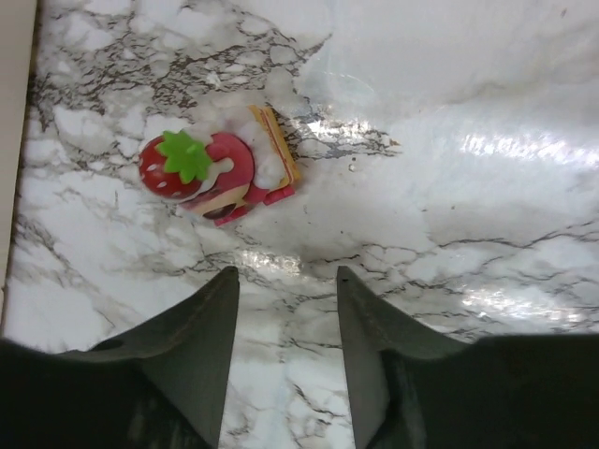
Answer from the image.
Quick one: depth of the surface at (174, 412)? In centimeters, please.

~7.4 centimeters

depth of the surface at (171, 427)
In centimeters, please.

~7.2 centimeters

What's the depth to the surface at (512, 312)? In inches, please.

~6.4 inches

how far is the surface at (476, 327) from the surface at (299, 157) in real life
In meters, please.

~0.114 meters

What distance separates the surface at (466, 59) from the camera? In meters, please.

~0.147 meters

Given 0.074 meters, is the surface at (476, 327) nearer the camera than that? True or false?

false

